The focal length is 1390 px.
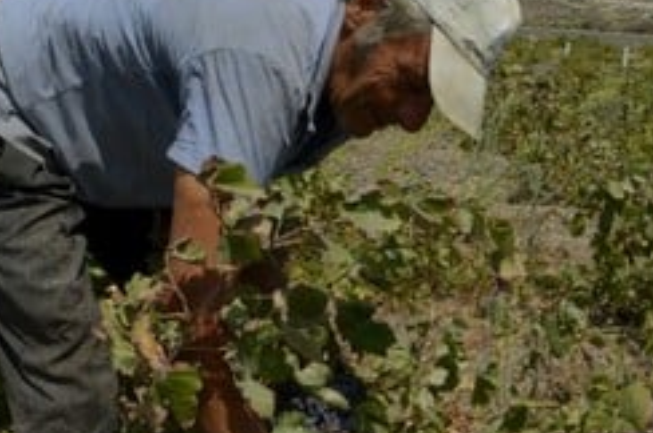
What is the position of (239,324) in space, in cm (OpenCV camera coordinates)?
(-12, 15, 197)

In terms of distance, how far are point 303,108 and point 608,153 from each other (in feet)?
11.8

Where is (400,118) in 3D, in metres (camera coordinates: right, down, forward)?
(0.11, -0.15, 2.17)

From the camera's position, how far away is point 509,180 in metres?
6.70

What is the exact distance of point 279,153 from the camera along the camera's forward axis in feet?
6.89

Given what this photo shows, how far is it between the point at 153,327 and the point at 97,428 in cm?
47

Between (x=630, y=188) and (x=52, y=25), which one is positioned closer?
(x=52, y=25)

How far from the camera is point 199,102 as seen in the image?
2.00 m

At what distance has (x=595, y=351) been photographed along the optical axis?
4.10 m

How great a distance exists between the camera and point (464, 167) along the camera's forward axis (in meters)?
7.97

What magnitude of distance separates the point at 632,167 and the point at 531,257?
45cm

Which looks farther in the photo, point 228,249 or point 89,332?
point 89,332

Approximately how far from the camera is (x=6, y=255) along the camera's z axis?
2493 millimetres

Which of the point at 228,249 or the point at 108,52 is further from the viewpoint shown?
the point at 108,52

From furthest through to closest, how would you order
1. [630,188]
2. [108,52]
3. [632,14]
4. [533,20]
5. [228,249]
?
[632,14] > [533,20] > [630,188] > [108,52] > [228,249]

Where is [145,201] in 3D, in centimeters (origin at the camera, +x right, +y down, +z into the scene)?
(-33, -3, 255)

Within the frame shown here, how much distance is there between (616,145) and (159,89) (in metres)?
4.98

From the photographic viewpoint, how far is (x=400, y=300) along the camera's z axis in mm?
4426

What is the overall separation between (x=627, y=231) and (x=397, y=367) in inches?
67.9

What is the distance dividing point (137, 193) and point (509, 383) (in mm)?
1431

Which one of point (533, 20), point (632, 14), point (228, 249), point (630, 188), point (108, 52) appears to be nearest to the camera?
point (228, 249)

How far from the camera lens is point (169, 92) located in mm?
2208

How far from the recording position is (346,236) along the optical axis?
3.29 m
